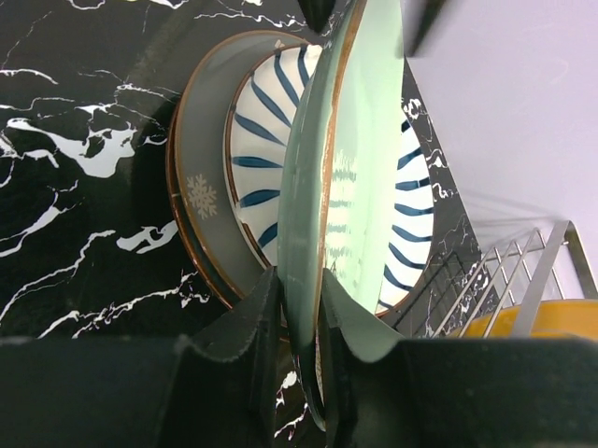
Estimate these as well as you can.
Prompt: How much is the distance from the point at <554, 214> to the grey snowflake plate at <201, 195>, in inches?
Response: distance from the point at <554, 214> to the grey snowflake plate at <201, 195> is roughly 16.9 inches

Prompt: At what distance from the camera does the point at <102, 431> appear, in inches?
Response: Relative to the camera, the point at <102, 431> sits at a depth of 1.1 inches.

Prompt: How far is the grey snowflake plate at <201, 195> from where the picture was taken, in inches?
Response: Along the camera's viewing axis, the grey snowflake plate at <201, 195> is 7.8 inches out.

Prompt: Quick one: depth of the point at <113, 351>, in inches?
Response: The distance from the camera to the point at <113, 351> is 1.3 inches.

